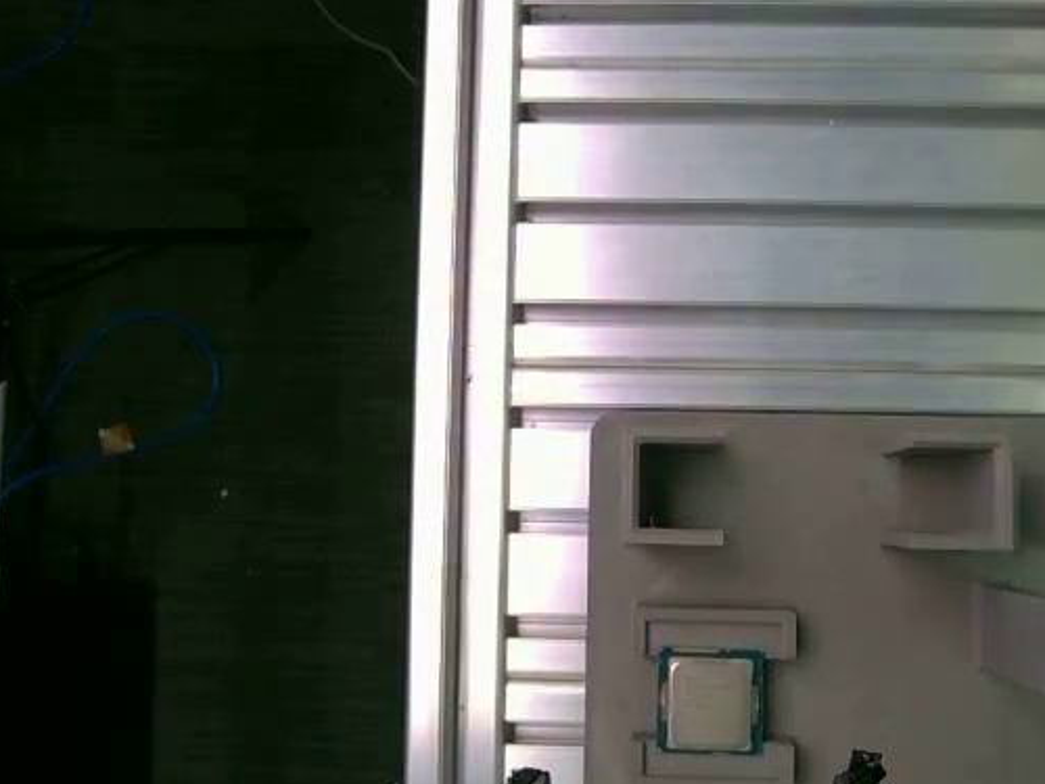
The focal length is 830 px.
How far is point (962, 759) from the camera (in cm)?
30.3
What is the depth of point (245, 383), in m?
1.204
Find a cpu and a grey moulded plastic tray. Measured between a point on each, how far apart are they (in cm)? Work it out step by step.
Cpu: pixel (709, 701), depth ≈ 29.2 cm
Grey moulded plastic tray: pixel (814, 567), depth ≈ 30.7 cm
Gap across the image ≈ 6.1 cm
Depth gap = 30.7 − 29.2 = 1.5 cm
Distance = √(gap across the image² + depth gap²) = √(6.1² + 1.5²) = 6.3 cm
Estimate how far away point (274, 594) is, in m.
1.187
